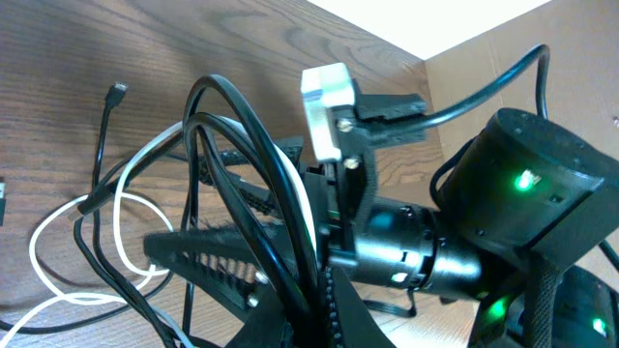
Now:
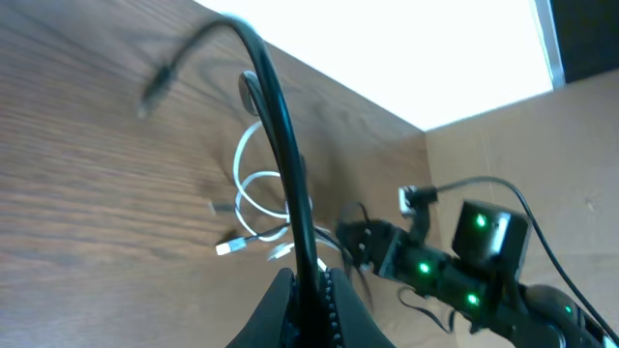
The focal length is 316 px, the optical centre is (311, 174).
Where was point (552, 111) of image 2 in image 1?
[575, 14]
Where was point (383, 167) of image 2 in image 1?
hidden
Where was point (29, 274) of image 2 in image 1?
out of view
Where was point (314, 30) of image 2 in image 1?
out of view
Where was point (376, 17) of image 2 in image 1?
out of view
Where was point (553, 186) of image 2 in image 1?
[574, 104]
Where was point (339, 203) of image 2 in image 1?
hidden
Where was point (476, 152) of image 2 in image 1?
[484, 76]
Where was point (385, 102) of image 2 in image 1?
[375, 26]
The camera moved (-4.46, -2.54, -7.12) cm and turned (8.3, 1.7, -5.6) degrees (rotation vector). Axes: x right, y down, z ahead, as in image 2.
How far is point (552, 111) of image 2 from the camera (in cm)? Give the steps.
Same point in image 1: (575, 14)
Lens distortion: small
With the camera's turn undone = (575, 14) rotated by (-8.3, -1.7, 5.6) degrees = (557, 94)
Disparity in y = 94 - 111 = -17 px
Pixels from centre = 94 - 174 = -80 px
Depth = (focal length * move down - pixels from centre * move ahead) / disparity = (316 * (-2.54) - (-80) * (-7.12)) / (-17) = (-802.64 - 569.6) / (-17) = -1372.24 / (-17) = 80.7 cm
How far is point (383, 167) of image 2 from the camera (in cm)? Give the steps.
Same point in image 1: hidden, so can't triangulate
Depth by eye ~ 76.6 cm
